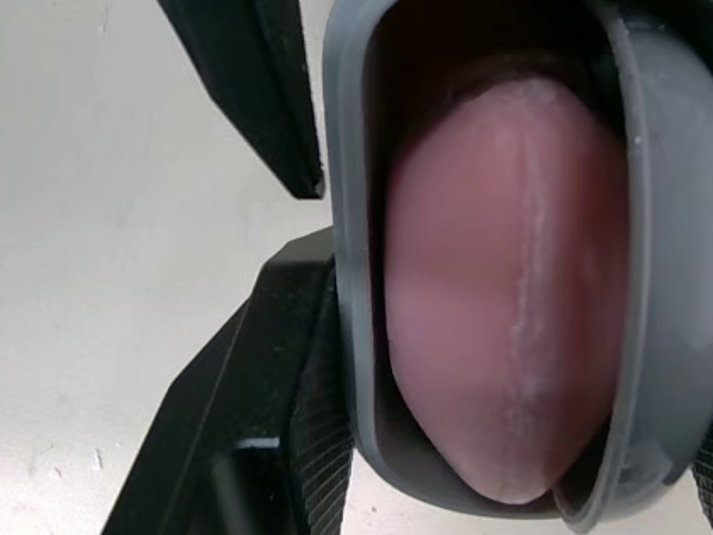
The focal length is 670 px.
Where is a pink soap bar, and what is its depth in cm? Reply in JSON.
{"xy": [505, 270], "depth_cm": 5.7}
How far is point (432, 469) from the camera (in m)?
0.07
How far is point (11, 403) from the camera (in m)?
0.12
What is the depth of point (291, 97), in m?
0.06
